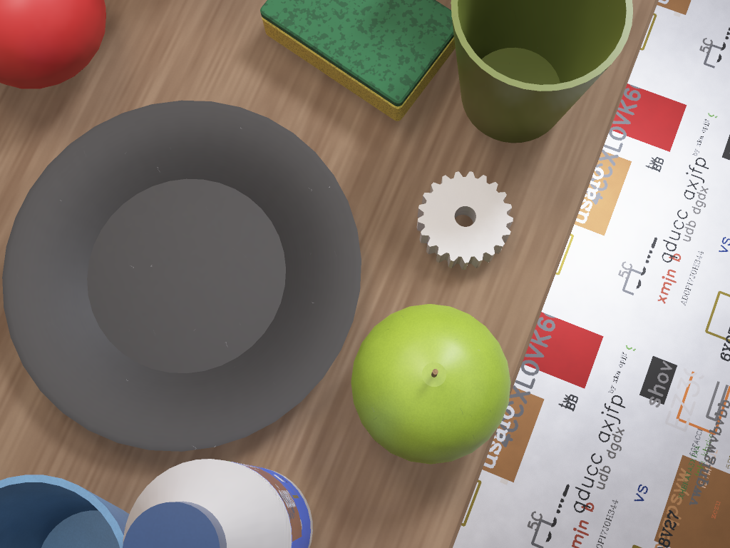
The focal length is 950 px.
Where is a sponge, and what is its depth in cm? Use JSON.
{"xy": [367, 44], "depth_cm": 49.6}
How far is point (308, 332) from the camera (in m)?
0.478
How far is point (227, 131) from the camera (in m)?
0.501
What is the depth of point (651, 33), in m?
1.340
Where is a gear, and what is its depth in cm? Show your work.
Pixel: (471, 205)
Edge pixels: (443, 260), (485, 176)
Span in pixels = √((485 − 443)² + (260 − 176)²) = 94 px
True span ≈ 4.8 cm
Distance = focal length × true span ÷ span in pixels = 950 × 4.8 ÷ 94 = 48.5 cm
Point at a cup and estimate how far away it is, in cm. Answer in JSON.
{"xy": [533, 58], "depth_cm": 51.7}
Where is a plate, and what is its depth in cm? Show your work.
Pixel: (182, 275)
Edge pixels: (10, 333), (353, 218)
Span in pixels = √((353 − 10)² + (333 − 218)²) = 362 px
True span ≈ 18.2 cm
Distance = focal length × true span ÷ span in pixels = 950 × 18.2 ÷ 362 = 47.8 cm
